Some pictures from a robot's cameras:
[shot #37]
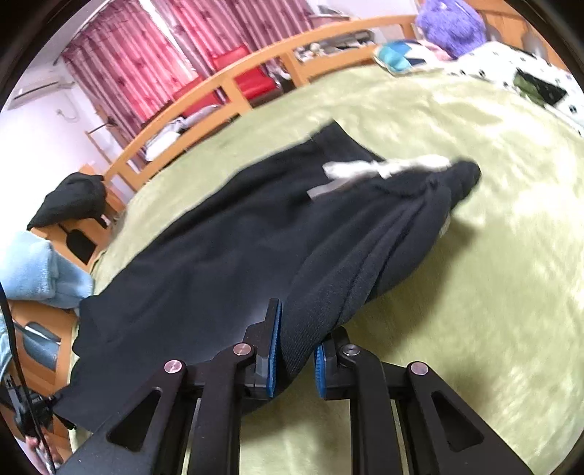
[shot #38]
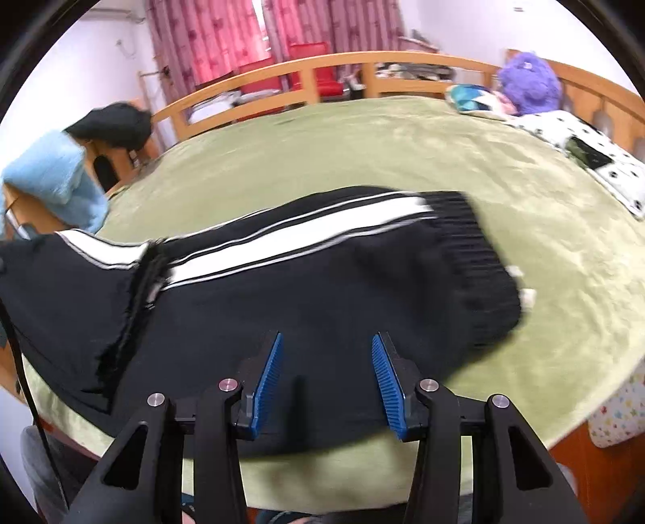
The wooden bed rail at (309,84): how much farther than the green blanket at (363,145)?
0.348 m
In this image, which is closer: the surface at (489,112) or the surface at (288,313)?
the surface at (288,313)
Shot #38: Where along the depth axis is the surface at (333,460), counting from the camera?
0.132 m
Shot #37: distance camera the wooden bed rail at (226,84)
0.715 m
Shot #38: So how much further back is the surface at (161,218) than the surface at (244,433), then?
0.377 m
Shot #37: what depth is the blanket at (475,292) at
0.147 m
